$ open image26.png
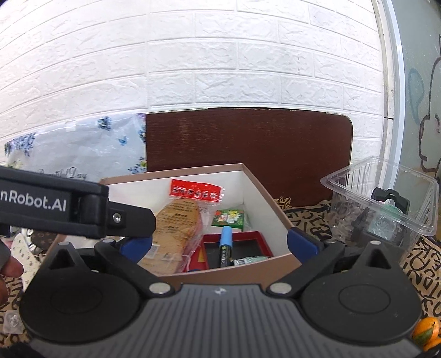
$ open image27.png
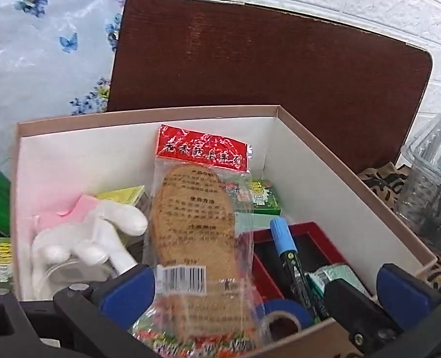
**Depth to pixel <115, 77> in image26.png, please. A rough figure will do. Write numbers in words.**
fourteen inches

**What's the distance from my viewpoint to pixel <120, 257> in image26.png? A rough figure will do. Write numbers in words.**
three inches

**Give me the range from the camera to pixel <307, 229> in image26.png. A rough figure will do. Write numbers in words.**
fifteen inches

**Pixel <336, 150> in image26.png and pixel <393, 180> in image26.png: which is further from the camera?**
pixel <393, 180> in image26.png

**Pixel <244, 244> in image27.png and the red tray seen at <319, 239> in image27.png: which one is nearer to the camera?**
pixel <244, 244> in image27.png

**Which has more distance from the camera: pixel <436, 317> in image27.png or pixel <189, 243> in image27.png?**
pixel <189, 243> in image27.png

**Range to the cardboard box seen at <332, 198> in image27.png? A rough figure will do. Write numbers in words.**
fourteen inches

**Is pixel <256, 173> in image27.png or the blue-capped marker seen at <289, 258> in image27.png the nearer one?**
the blue-capped marker seen at <289, 258> in image27.png

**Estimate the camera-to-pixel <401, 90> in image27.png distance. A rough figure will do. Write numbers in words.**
twenty inches

